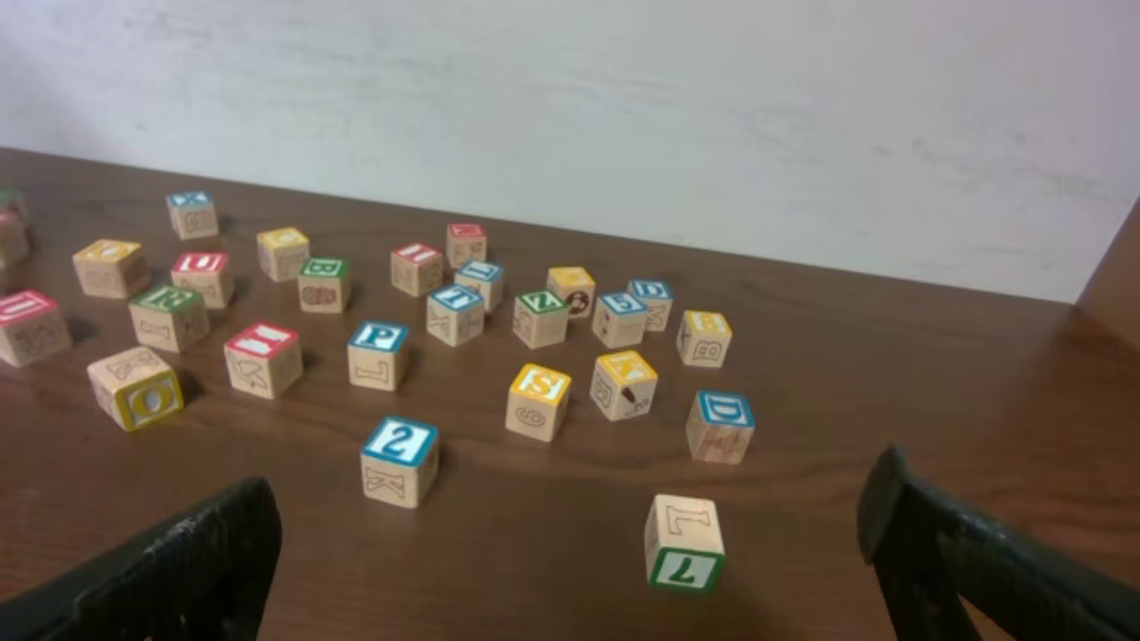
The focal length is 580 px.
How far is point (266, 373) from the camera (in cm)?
33.0
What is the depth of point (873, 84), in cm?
53.2
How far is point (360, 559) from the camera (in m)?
0.264
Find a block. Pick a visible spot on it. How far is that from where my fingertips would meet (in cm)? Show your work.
Where the fingertips would meet: pixel (563, 530), depth ≈ 9.5 cm
Block: pixel (401, 447), depth ≈ 28.3 cm
Ahead = object depth − fingertip depth = 28.3 − 9.5 = 18.8 cm
Right of the fingertips ≈ -8.0 cm
Down from the fingertips ≈ 2.9 cm
Distance = √(ahead² + right² + down²) = √(18.8² + (-8.0)² + 2.9²) = 20.6 cm
